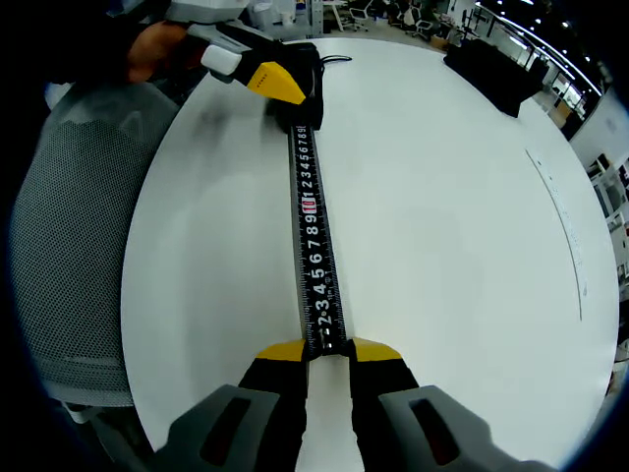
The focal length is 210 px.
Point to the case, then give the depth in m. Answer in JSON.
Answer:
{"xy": [310, 106], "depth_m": 0.166}

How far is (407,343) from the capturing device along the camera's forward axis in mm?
123

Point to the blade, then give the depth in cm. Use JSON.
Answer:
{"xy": [313, 247], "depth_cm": 13.3}

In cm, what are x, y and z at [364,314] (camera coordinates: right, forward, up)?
(2.7, 13.1, -4.8)

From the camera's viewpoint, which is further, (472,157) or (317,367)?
(472,157)

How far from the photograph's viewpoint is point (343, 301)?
0.14 meters

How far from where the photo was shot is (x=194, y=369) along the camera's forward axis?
0.12 m

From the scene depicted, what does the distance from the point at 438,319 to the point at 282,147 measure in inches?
7.87

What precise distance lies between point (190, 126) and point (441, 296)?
1.155ft

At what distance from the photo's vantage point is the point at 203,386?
112mm

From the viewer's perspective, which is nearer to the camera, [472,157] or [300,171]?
[300,171]

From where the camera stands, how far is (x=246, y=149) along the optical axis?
0.615 feet

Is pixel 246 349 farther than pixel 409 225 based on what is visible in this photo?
No

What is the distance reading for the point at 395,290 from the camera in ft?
0.45

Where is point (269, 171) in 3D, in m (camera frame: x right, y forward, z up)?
(-0.047, 0.175, 0.063)

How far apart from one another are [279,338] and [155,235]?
6.18 inches

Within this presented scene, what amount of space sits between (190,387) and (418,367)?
0.575 feet

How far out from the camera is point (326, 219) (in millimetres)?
142

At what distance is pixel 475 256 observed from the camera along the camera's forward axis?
142 mm
